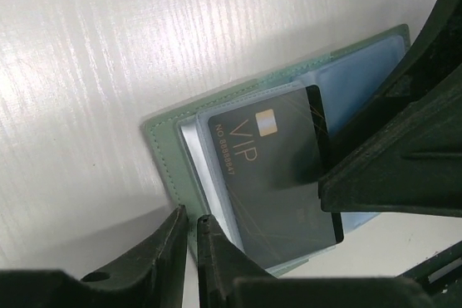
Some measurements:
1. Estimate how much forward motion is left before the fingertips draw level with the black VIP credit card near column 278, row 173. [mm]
Estimated 24mm.
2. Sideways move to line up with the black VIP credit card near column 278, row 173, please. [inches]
It's 1.7in right.
